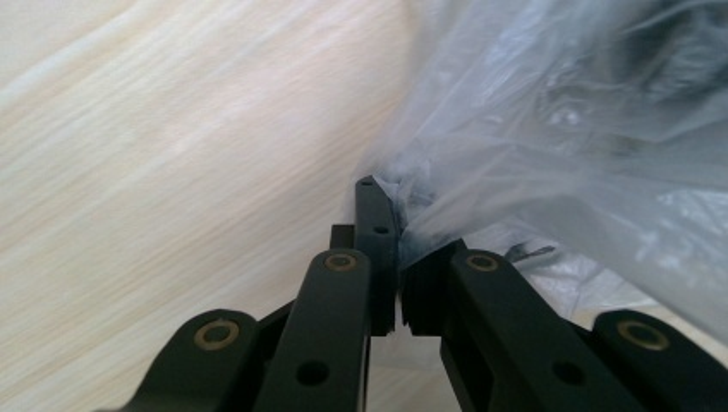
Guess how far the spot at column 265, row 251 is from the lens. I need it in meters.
around 0.117 meters

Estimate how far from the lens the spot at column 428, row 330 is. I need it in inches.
around 3.3 inches

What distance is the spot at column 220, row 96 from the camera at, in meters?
around 0.115 meters

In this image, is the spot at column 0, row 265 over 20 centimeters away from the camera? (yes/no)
no

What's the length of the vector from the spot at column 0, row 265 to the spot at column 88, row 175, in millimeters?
around 39 millimeters

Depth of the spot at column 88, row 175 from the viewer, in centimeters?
around 11.5 centimeters

